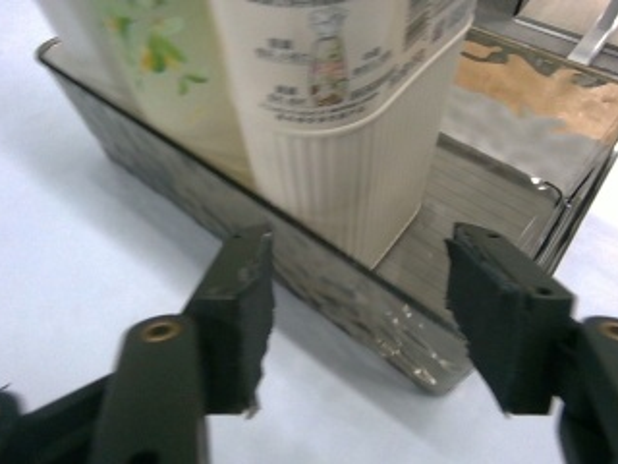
What's the depth to the cream bottle near 352,116? Reply in plain English. -> Estimated at 11.9 cm.
What's the camera-distance offset of the spot at 109,360 beyond the spot at 537,385? Reply in plain English. -> 13.7 cm farther.
Quick one: depth of the tray near 537,184? Reply in plain English. -> 24.7 cm from the camera.
Let me know the depth of the spot at 296,345. Reply in plain English. -> I'd say 20.6 cm.
Determine whether the spot at 294,414 is positioned farther from the camera than the spot at 588,41. Answer yes or no. -> no
Please determine how far apart the spot at 337,173 and the cream bottle near 352,116 are. Reply in plain English. -> It comes to 2.2 cm.
i need the depth for the spot at 337,173
Reply in plain English. -> It's 13.6 cm away.
